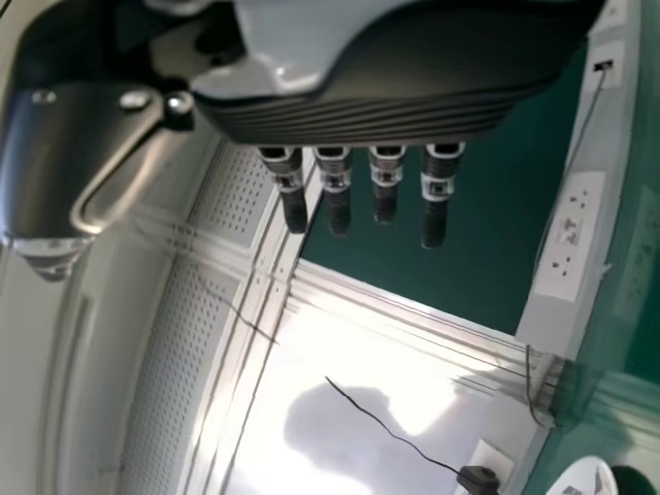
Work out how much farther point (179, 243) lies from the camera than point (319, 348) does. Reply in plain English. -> Point (179, 243) sits 0.198 m further back.
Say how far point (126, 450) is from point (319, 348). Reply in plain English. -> Somewhere around 0.704 m.
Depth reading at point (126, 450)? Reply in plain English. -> Roughly 0.911 m.
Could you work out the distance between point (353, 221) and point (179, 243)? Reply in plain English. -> Just about 0.490 m.
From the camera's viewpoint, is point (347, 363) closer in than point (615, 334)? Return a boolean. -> false
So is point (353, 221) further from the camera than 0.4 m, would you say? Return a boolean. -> true
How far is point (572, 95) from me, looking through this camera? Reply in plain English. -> I'd estimate 0.651 m.
